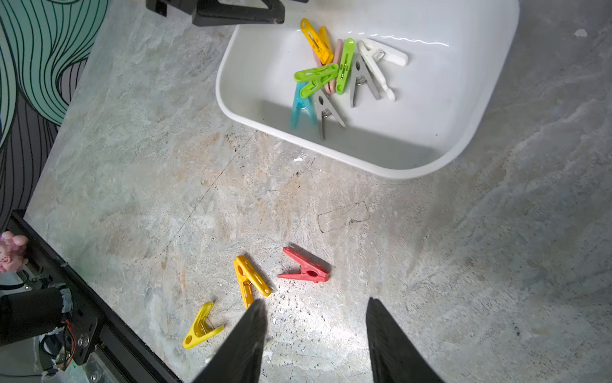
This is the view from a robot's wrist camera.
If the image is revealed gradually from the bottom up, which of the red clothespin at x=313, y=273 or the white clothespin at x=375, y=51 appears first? the red clothespin
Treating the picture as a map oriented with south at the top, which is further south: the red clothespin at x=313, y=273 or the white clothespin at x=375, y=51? the white clothespin
